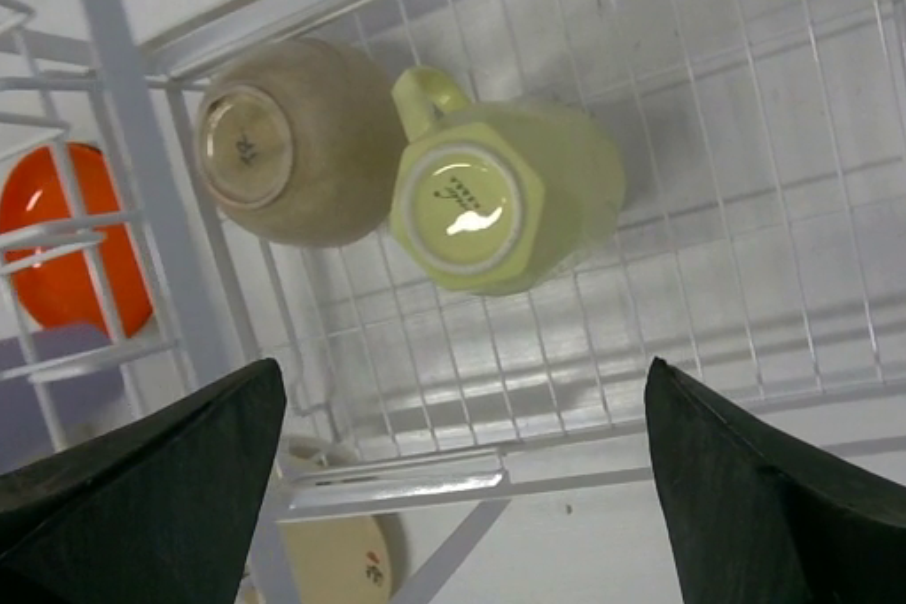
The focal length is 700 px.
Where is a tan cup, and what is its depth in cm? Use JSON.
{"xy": [300, 137], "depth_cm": 32.8}
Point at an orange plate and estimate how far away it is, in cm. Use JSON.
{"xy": [55, 287], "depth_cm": 54.0}
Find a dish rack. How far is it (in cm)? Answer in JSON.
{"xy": [800, 48], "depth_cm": 34.2}
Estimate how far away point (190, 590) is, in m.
0.105
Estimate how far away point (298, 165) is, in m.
0.331
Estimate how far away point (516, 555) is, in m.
0.458
